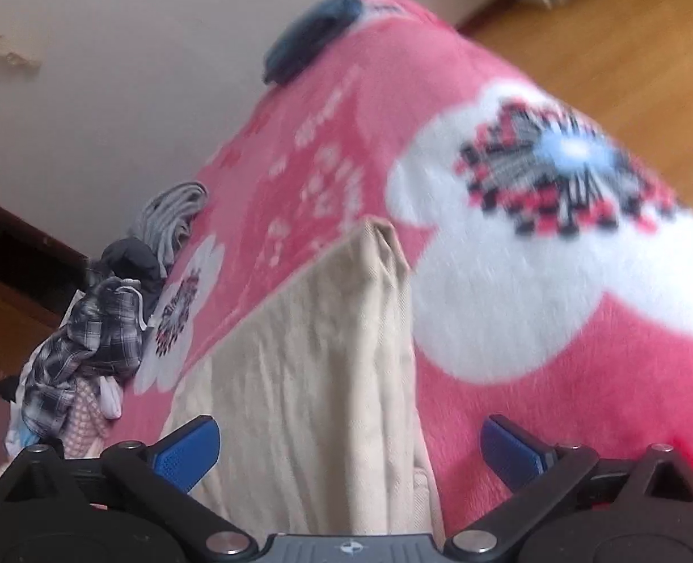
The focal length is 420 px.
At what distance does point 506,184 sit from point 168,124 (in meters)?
1.684

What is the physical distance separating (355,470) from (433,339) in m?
0.080

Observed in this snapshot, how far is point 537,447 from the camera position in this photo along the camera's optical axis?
0.092m

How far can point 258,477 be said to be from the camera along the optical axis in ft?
0.612

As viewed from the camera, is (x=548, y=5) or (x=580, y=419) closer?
(x=580, y=419)

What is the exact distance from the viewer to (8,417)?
705 mm

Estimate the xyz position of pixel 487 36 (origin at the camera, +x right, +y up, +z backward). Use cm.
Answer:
(50.8, 91.3, -131.7)

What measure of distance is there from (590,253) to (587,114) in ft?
2.963

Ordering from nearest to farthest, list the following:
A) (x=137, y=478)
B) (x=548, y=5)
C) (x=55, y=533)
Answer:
1. (x=55, y=533)
2. (x=137, y=478)
3. (x=548, y=5)

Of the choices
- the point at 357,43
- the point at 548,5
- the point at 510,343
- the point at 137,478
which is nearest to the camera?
the point at 137,478

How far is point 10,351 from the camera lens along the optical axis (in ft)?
5.956

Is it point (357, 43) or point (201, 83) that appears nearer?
point (357, 43)

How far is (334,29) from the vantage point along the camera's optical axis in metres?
0.662

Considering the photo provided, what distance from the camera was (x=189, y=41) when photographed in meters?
1.344

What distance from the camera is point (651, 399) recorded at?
10.9 centimetres

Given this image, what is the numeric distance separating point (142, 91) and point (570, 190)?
171.9 cm

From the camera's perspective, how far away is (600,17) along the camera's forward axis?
0.922 m

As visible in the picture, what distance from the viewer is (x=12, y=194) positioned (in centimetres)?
160.4

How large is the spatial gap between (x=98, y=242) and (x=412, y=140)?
205.2 centimetres

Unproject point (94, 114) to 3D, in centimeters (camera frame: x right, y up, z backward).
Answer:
(-104.3, 72.2, -145.9)

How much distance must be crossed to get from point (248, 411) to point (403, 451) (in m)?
0.104

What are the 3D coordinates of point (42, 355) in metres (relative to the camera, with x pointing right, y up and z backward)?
(-0.495, -0.108, -0.557)

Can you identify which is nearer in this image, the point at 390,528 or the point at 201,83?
the point at 390,528
